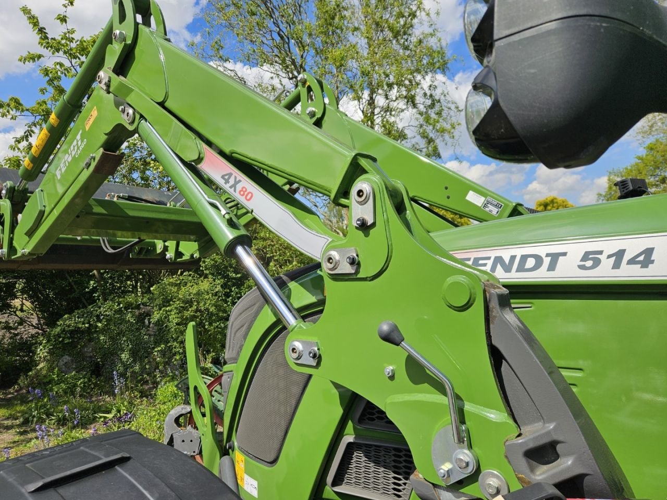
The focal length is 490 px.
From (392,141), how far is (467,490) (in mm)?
1925

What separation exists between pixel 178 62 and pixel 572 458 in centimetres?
182

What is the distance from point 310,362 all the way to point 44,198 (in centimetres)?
216

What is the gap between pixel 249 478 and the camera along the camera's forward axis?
6.63ft

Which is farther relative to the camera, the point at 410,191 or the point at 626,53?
the point at 410,191

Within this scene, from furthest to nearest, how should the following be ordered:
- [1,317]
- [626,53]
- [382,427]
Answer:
[1,317] > [382,427] > [626,53]

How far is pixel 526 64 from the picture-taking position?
1067 mm

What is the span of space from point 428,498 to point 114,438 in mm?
1103

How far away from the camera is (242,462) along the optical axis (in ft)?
6.78

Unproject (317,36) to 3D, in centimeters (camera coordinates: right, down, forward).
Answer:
(-43, -564, 1302)

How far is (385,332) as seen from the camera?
124 centimetres

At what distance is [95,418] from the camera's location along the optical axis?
5.61 meters

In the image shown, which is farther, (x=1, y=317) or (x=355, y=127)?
(x=1, y=317)

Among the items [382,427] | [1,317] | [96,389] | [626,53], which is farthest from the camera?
[1,317]

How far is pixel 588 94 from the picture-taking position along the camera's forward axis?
105 cm

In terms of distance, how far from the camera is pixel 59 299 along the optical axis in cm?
812

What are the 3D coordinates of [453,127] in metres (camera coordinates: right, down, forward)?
(3.26, -3.33, 13.36)

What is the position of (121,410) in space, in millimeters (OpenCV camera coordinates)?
(-2454, 1858, 5691)

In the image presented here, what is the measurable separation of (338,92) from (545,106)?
1196 centimetres

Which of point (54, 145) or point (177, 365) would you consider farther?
point (177, 365)

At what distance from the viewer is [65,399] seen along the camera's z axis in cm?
593

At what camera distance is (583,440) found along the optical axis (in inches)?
42.6

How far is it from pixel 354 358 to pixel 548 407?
515mm
